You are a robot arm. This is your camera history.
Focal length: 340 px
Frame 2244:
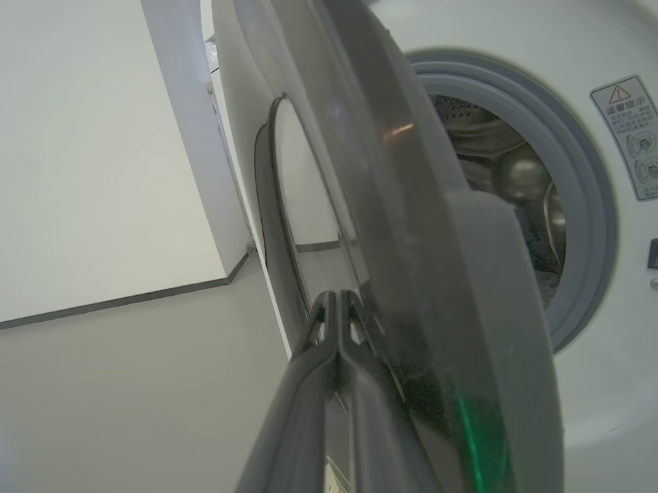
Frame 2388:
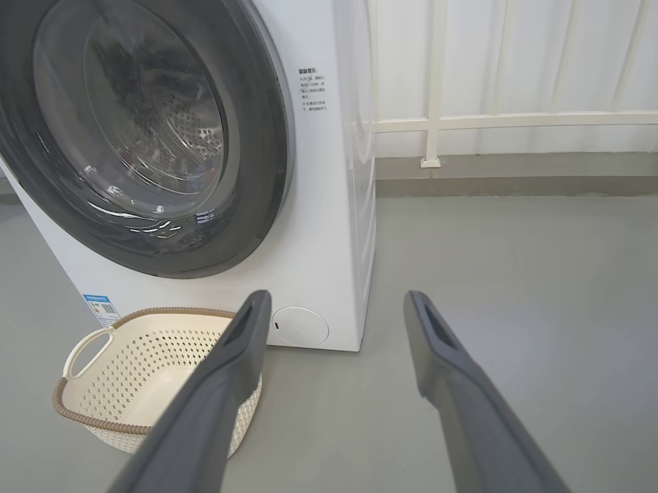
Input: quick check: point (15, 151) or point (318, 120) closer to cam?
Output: point (318, 120)
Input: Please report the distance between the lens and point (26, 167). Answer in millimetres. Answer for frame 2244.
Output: 1362 millimetres
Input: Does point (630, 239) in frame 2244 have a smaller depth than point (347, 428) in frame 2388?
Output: yes
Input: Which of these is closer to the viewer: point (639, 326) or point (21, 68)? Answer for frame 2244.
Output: point (639, 326)
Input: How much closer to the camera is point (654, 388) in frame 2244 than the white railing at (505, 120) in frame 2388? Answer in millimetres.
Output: 879 millimetres
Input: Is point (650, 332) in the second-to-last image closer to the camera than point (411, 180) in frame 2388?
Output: yes
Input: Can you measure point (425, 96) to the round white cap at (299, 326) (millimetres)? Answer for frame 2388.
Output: 910 millimetres
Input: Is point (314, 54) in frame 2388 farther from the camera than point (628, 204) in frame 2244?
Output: yes
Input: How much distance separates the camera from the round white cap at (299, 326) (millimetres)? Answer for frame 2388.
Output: 603 millimetres
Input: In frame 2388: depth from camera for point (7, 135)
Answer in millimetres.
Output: 452 millimetres
